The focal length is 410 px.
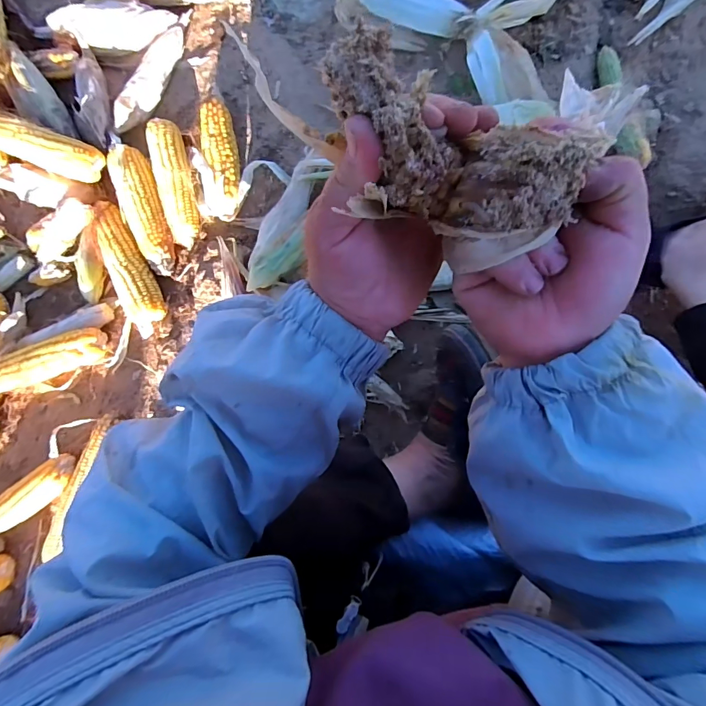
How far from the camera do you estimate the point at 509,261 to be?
0.185 meters

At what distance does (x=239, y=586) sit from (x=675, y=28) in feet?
2.763

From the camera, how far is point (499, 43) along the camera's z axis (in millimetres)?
517

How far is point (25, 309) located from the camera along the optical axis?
1.826ft

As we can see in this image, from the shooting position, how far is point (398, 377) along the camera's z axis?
1.781ft

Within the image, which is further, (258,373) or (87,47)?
(87,47)

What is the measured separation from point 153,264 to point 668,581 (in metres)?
0.583

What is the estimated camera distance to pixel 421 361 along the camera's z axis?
1.763ft

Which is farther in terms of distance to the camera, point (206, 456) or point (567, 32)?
point (567, 32)

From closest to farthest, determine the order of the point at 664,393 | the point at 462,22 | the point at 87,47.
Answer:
the point at 664,393 < the point at 462,22 < the point at 87,47

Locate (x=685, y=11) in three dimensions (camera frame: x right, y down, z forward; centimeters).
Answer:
(46.4, -47.9, 56.0)

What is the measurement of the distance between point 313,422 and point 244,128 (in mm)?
512

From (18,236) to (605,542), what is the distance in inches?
29.68

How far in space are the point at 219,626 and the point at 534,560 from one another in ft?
0.591

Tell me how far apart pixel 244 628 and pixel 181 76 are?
695mm

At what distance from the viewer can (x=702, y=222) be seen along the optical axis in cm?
48.9

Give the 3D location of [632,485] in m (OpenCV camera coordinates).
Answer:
(0.129, 0.060, 0.200)

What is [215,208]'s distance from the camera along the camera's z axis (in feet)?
1.774

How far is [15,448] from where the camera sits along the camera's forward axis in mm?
561

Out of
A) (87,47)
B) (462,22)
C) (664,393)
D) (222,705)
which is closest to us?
(222,705)

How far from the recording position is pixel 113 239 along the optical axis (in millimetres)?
531

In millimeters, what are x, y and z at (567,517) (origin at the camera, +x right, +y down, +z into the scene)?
(110, 83, 220)
